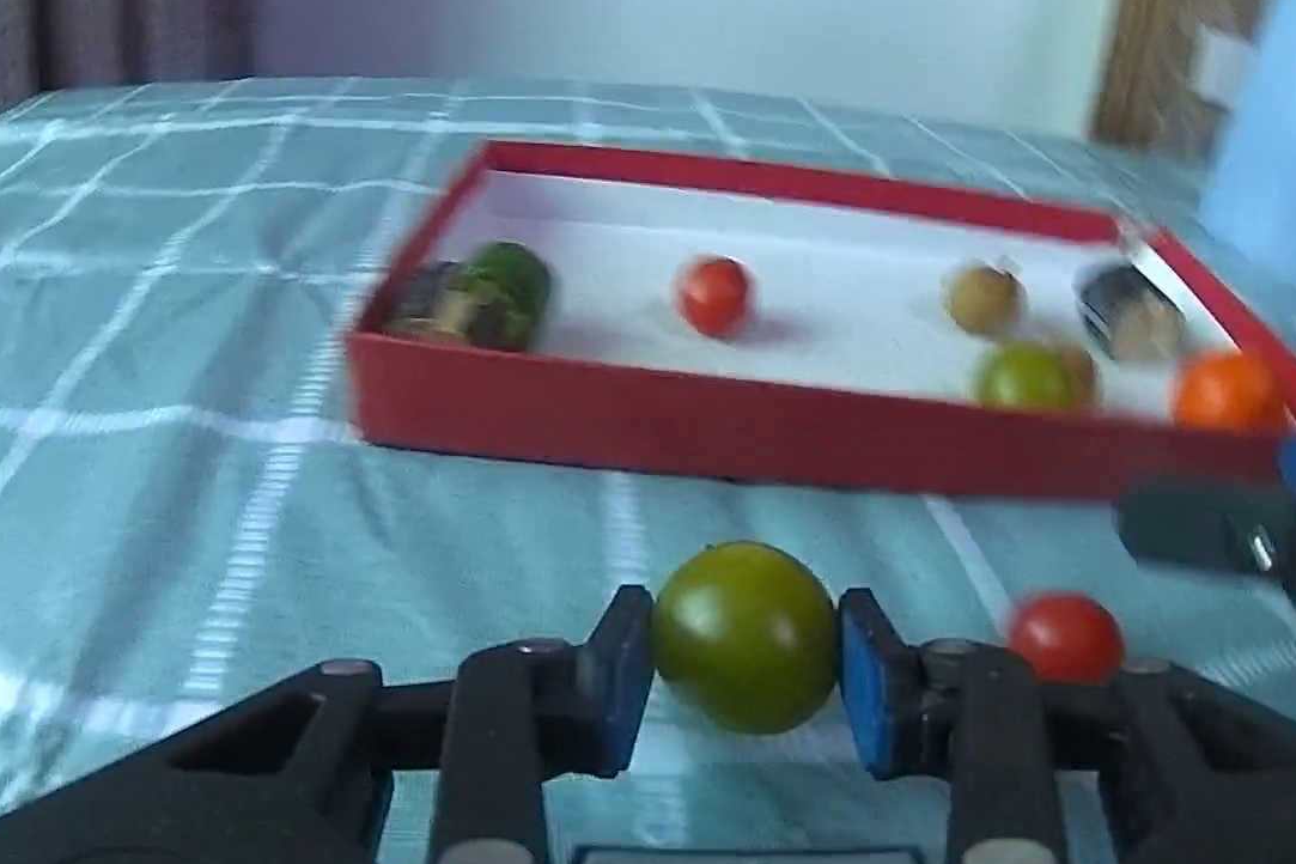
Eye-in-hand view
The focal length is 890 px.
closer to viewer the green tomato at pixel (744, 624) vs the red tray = The green tomato.
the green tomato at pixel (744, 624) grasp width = 0.032 m.
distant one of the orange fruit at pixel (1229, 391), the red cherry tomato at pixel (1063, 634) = The orange fruit.
